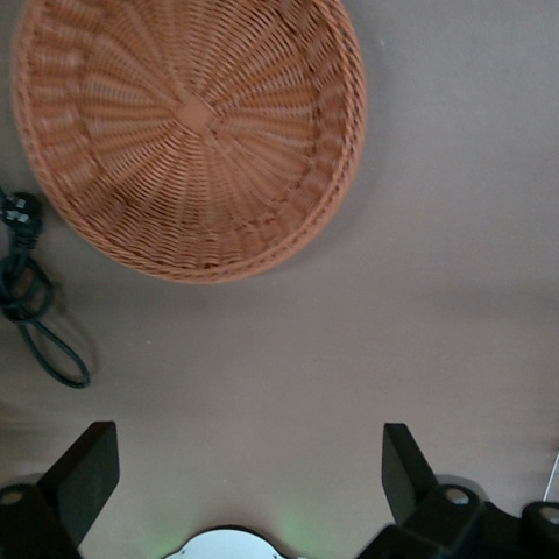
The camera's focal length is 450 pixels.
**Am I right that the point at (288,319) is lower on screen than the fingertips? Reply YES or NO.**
NO.

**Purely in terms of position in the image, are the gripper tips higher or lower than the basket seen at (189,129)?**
In the image, the gripper tips appear lower than the basket seen at (189,129).

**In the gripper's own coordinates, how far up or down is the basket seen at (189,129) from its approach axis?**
Move the gripper 15.2 centimeters up.

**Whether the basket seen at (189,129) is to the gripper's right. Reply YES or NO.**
NO

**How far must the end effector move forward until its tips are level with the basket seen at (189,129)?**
It's 28.6 centimeters.

